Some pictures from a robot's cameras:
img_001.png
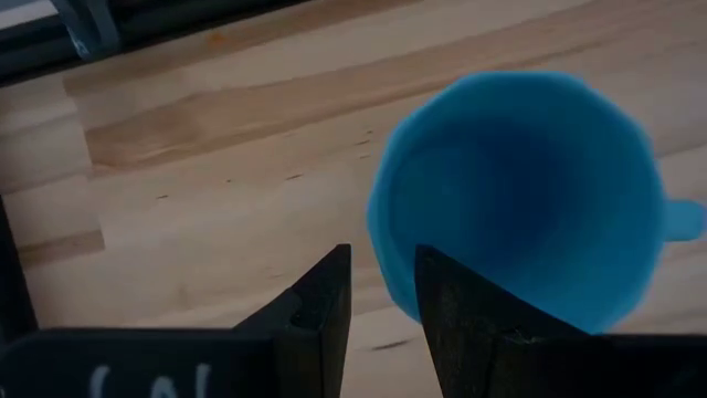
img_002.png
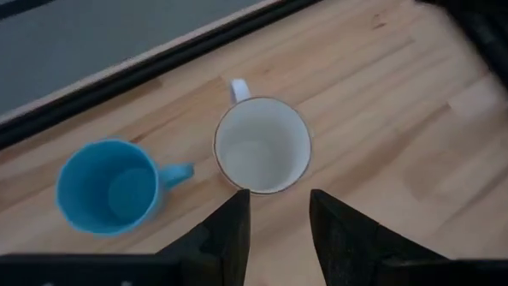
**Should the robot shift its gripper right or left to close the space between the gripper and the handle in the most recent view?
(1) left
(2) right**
(1) left

